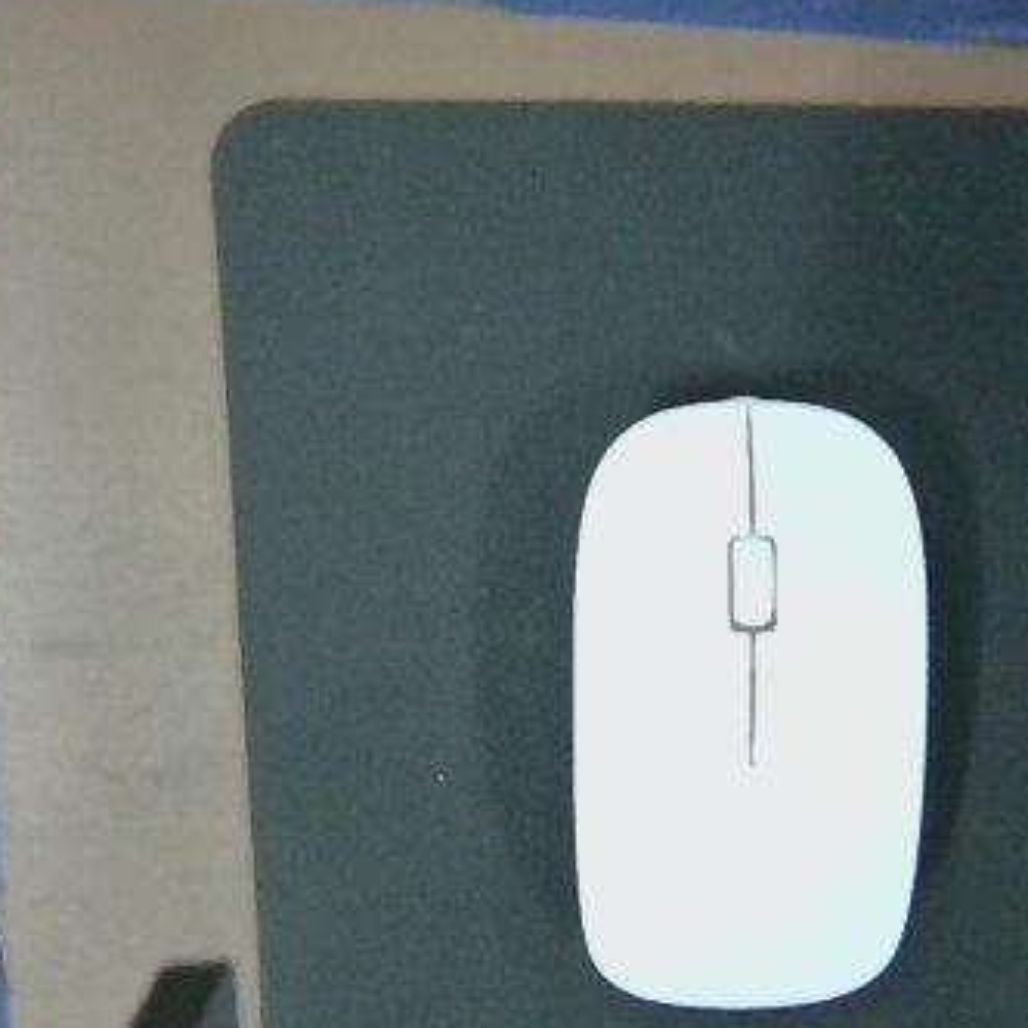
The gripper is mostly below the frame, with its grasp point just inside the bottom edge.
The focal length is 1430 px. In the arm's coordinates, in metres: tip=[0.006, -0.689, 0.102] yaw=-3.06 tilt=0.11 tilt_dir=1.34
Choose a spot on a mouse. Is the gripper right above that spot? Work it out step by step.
Mouse: at (750, 549)
Where the gripper would land: (653, 733)
Offset right in the picture ≈ 0.016 m
Offset up in the picture ≈ 0.032 m
Picture right, in the arm's axes = (cos(yaw), sin(yaw)) = (cos(-3.06), sin(-3.06)) = (-0.997, -0.082)
Picture up, in the arm's axes = (-sin(yaw), cos(yaw)) = (0.082, -0.997)
Move = offset right × picture right + offset up × picture up = 0.016 × (-0.997, -0.082) + 0.032 × (0.082, -0.997) = (-0.013, -0.033) m
Goal = tip + move = (0.006, -0.689) + (-0.013, -0.033) = (-0.007, -0.722) m
Length of the move = √((-0.013)² + (-0.033)²) = 0.035 m
Lined up (within 0.02 m)? 0.035 ≥ 0.02, so no
